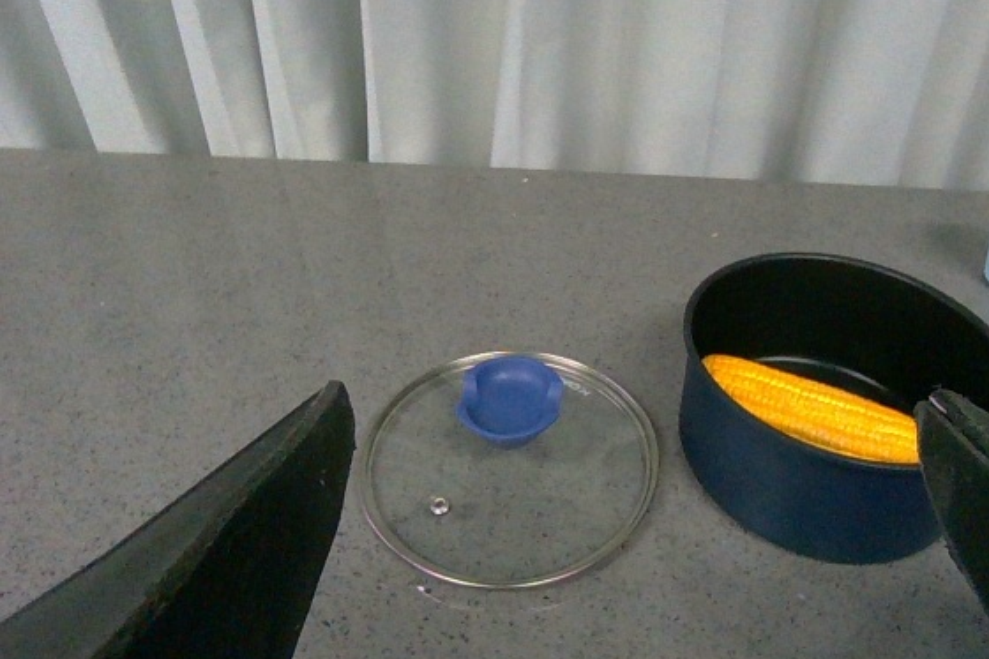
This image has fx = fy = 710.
For the fingers to point right at the lid, the wrist-cam view says move down.
The along-axis distance from the fingertips to the lid works out to 208 millimeters.
In the left-right direction, the lid is displaced from the claw by 39 millimeters to the left.
